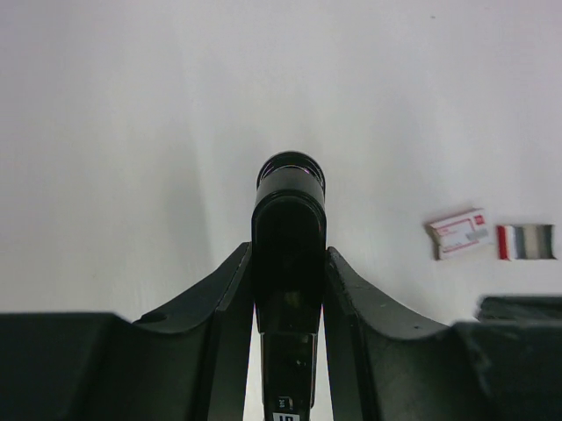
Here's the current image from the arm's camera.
* **front-most of point (167, 267), point (492, 120):** Point (167, 267)
* **point (198, 195) observed depth:** 321mm
* **camera depth of point (96, 110):** 314mm
